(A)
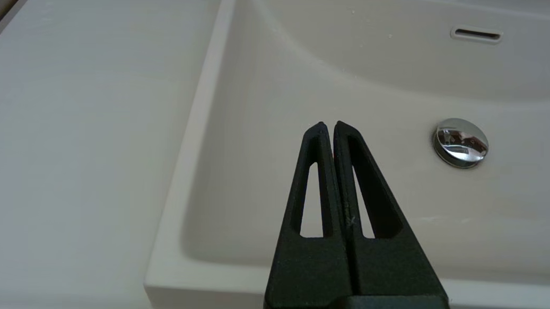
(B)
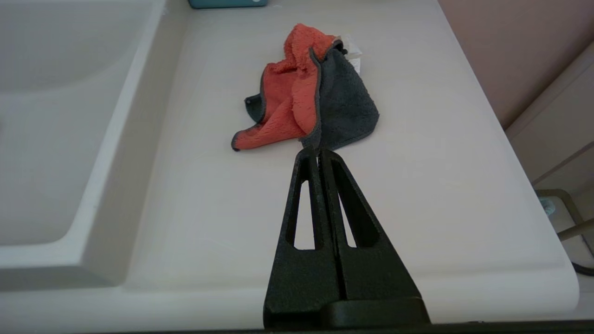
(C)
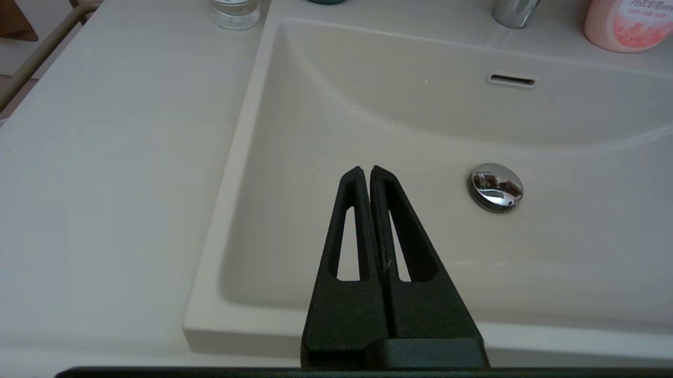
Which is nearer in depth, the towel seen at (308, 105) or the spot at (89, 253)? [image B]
the spot at (89, 253)
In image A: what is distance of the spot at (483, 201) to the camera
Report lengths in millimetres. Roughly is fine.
389 mm
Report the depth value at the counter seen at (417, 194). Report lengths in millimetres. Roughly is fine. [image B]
286 mm
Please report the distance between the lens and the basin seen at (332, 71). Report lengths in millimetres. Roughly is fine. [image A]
461 mm
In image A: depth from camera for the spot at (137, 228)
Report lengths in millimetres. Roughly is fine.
304 mm
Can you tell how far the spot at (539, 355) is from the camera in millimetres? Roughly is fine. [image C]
217 mm
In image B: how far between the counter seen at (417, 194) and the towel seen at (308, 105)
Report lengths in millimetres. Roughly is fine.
137 mm
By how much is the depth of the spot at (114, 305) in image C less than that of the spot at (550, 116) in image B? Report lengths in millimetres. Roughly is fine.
349 mm
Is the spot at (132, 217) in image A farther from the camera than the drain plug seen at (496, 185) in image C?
nope
